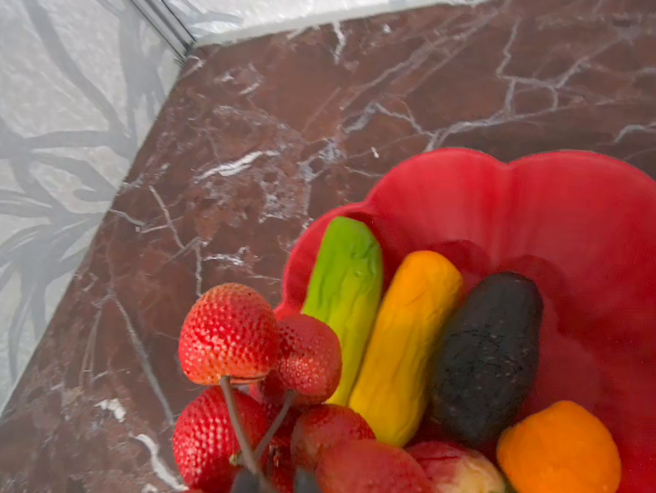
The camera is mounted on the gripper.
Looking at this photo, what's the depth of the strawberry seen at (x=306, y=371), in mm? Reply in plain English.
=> Relative to the camera, the strawberry seen at (x=306, y=371) sits at a depth of 153 mm.
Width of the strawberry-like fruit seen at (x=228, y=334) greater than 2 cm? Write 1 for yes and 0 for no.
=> 1
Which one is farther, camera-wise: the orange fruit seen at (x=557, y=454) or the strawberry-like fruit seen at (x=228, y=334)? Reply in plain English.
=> Of the orange fruit seen at (x=557, y=454) and the strawberry-like fruit seen at (x=228, y=334), the one with the larger depth is the orange fruit.
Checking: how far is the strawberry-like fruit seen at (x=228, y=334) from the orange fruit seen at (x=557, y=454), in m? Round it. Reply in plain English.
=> The real-world distance between the strawberry-like fruit seen at (x=228, y=334) and the orange fruit seen at (x=557, y=454) is approximately 0.16 m.
